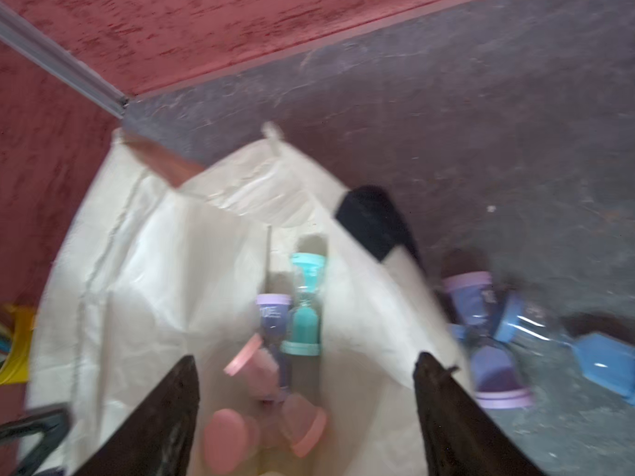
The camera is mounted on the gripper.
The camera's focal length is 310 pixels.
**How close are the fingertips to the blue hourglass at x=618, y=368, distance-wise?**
0.280 m.

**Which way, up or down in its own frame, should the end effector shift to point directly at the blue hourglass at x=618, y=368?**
Down.

